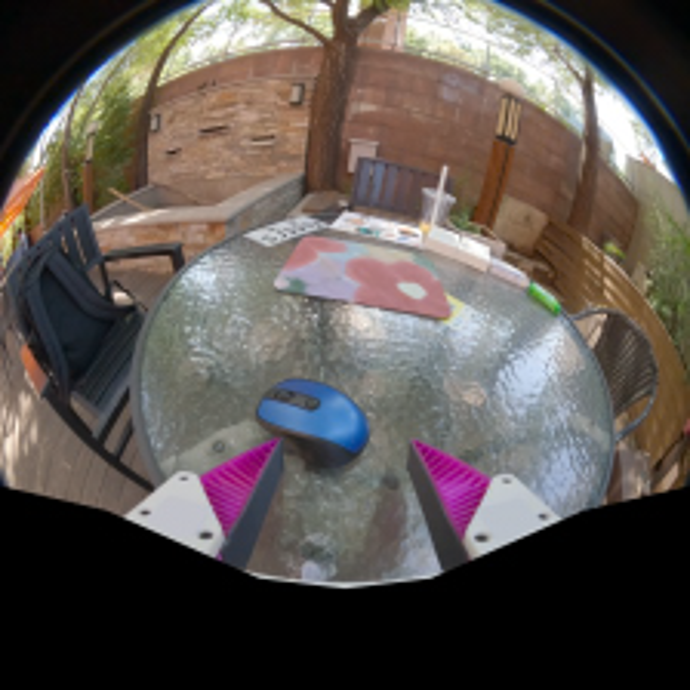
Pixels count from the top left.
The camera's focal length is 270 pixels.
what depth is pixel (411,207) at
The depth is 1.159 meters.

Looking at this photo, is pixel (337,164) or pixel (411,244) farther from where the picture was taken?
Pixel (337,164) is further.

the camera and pixel (506,405) less than 0.16 meters apart? Write 1 for yes and 0 for no.
0

Say which is more distant from the camera: pixel (324,232) or pixel (146,485).
It's pixel (146,485).

What distance separates pixel (506,405) from pixel (411,244)?
approx 0.398 meters

Depth of pixel (417,127) from the viewer?
I'd say 2.309 meters.

